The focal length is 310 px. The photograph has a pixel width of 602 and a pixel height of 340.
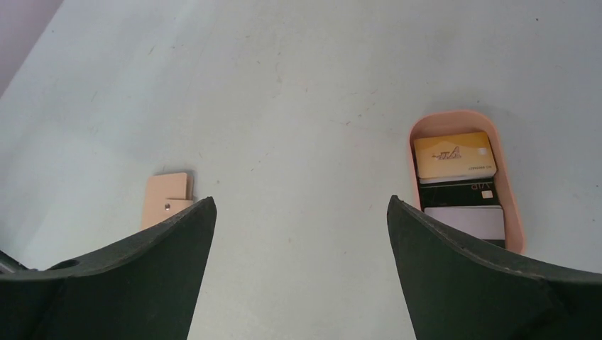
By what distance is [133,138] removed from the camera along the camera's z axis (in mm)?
530

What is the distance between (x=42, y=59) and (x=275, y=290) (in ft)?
2.323

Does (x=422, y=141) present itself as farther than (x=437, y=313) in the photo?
Yes

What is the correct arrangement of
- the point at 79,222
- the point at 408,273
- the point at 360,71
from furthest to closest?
the point at 79,222, the point at 360,71, the point at 408,273

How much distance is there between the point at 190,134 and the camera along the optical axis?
503 mm

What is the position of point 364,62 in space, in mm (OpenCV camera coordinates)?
(93, -165, 467)

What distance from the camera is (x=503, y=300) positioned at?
6.4 cm

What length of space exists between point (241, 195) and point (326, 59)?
0.822 feet

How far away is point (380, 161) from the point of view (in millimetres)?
416

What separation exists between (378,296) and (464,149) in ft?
0.679

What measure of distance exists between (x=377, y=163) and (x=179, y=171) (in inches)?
12.05

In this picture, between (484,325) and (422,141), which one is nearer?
(484,325)

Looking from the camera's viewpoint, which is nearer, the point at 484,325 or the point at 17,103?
the point at 484,325

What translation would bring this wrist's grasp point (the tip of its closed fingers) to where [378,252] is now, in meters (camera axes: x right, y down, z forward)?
(0.096, 0.087, 0.234)

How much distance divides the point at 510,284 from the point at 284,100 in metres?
0.444

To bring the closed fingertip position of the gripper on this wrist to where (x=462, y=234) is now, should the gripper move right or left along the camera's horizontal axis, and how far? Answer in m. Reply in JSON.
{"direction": "right", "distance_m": 0.054}

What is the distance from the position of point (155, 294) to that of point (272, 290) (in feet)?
1.097

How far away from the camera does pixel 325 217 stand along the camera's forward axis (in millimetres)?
411

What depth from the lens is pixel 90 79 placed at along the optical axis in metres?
0.600

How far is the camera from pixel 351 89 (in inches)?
18.05

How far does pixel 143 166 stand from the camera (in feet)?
1.666

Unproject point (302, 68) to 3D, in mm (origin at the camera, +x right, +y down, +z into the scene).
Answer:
(-2, -163, 490)

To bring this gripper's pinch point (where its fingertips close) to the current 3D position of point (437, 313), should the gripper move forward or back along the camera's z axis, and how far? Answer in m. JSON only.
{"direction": "back", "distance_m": 0.054}

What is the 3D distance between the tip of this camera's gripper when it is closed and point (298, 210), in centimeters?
27.6

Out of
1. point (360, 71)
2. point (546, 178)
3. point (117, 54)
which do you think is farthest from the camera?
point (117, 54)

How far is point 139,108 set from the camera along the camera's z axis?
0.548 m

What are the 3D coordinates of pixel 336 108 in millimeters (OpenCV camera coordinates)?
(49, -92, 455)
